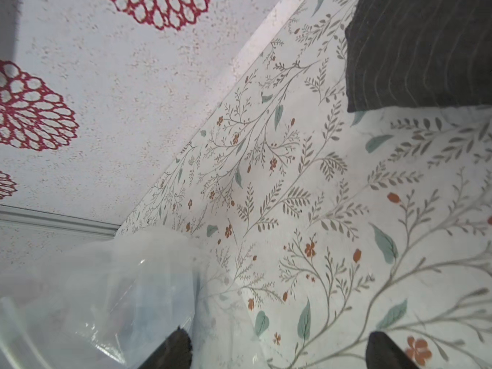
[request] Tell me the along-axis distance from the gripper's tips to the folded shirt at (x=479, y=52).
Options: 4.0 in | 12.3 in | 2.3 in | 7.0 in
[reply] 4.0 in
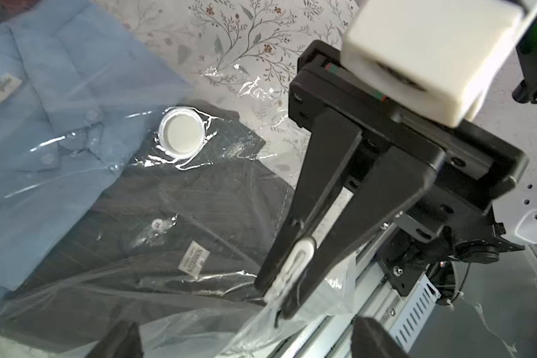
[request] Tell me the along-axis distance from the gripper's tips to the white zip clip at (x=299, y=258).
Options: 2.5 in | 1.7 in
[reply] 1.7 in
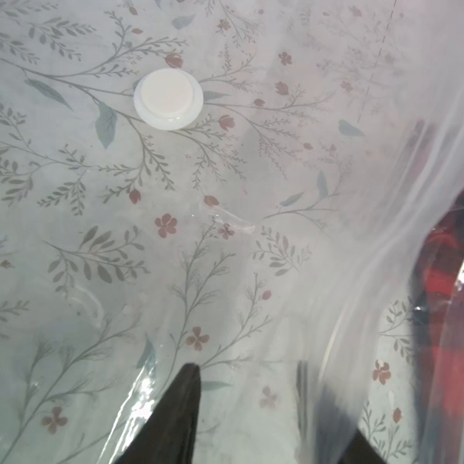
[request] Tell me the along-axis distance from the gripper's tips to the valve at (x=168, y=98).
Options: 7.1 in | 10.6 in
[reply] 7.1 in
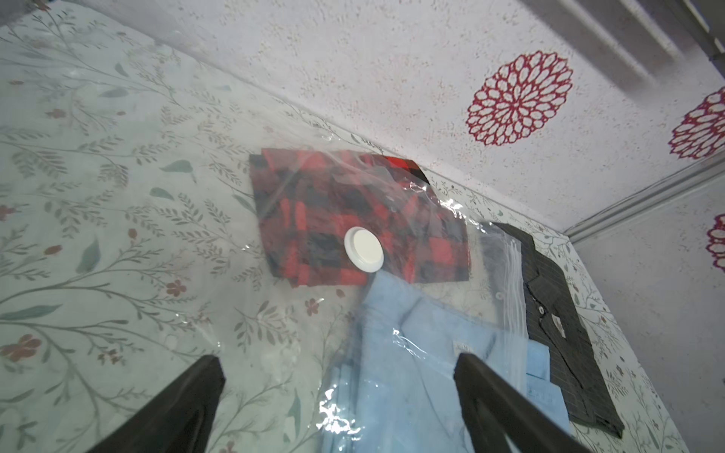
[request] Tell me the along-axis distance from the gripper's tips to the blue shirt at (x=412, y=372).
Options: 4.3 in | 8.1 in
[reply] 4.3 in
